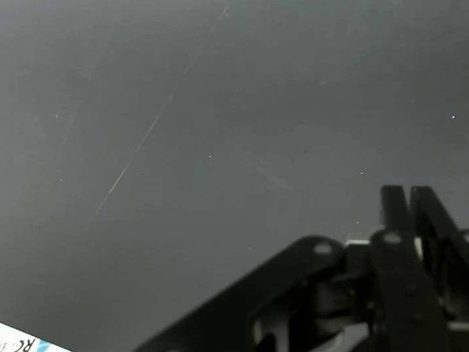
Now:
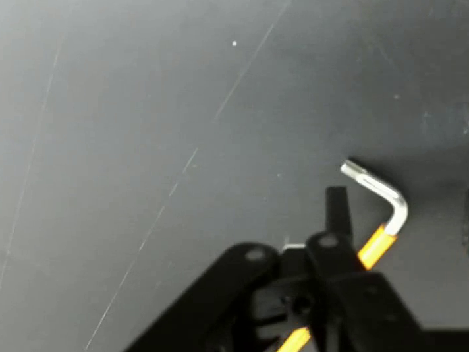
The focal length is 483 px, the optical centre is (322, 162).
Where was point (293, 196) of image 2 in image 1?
[284, 35]
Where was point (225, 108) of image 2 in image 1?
out of view
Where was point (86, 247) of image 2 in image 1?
[146, 74]
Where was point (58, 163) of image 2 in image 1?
[135, 13]
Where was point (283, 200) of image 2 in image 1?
[278, 38]
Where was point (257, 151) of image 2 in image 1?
[265, 6]
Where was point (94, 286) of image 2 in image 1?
[148, 103]
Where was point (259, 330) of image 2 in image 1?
on the gripper
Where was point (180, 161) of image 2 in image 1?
[217, 12]
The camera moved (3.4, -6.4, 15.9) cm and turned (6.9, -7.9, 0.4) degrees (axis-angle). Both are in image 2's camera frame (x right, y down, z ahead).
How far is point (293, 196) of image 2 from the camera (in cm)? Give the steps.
Same point in image 1: (284, 35)
Lens distortion: small
With the camera's turn undone = (284, 35) rotated by (-6.9, 7.9, -0.4) degrees = (350, 96)
Parallax in y = 96 - 196 = -100 px
Pixels from centre = 96 - 162 = -66 px
Depth = (focal length * move down - pixels from centre * move ahead) / parallax = (483 * (-6.4) - (-66) * 15.9) / (-100) = (-3091.2 - (-1049.4)) / (-100) = -2041.8 / (-100) = 20.4 cm
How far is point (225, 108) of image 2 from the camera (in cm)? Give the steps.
Same point in image 1: out of view, so can't triangulate
Estimated depth: about 19.0 cm
